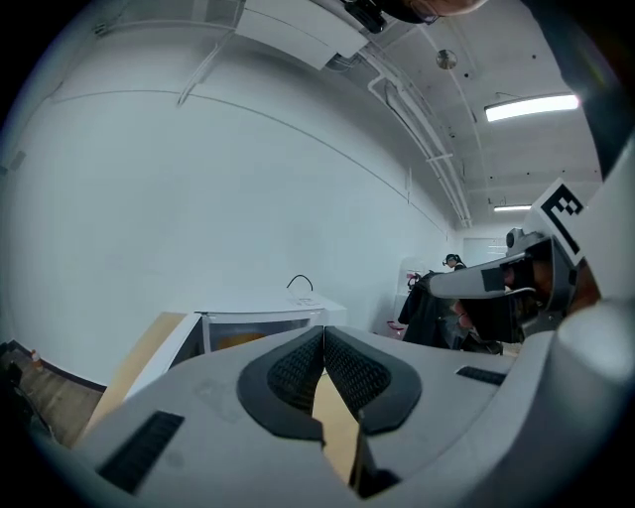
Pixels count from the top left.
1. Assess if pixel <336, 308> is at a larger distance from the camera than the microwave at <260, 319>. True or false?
True
